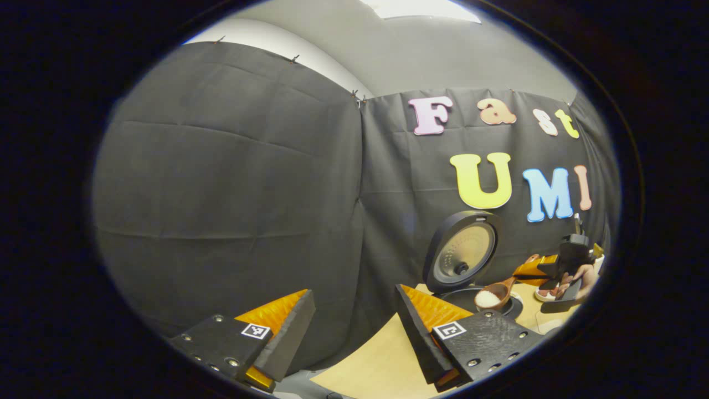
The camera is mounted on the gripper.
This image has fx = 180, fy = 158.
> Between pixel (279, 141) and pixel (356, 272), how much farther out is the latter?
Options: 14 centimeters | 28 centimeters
28 centimeters
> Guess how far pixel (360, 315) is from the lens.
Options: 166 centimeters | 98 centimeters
98 centimeters
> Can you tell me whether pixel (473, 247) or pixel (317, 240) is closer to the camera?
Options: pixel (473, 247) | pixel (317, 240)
pixel (473, 247)
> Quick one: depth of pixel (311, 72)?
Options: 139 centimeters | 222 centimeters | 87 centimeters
87 centimeters
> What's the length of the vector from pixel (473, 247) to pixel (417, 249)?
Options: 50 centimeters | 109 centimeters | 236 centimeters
50 centimeters
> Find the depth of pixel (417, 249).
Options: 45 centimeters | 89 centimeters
89 centimeters
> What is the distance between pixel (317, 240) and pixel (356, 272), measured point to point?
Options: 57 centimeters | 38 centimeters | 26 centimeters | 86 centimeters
38 centimeters
